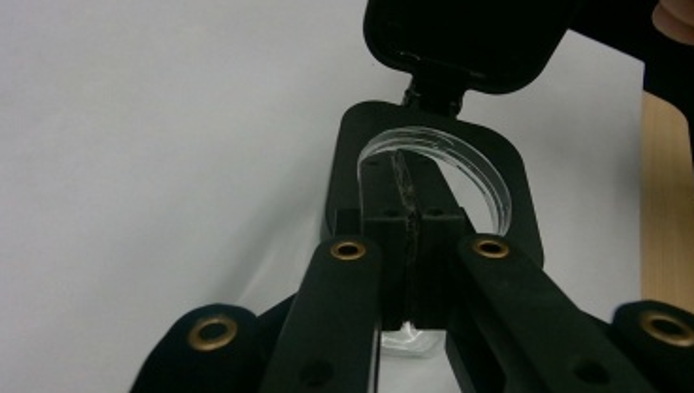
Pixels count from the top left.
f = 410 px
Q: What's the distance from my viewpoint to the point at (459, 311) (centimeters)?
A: 7.8 cm
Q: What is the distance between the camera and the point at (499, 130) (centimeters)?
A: 30.3 cm
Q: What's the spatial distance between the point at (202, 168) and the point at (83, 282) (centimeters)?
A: 7.8 cm
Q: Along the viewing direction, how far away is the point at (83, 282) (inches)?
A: 7.0 in
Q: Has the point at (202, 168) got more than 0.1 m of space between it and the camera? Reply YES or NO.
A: YES
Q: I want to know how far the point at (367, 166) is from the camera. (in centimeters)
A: 11.5 cm
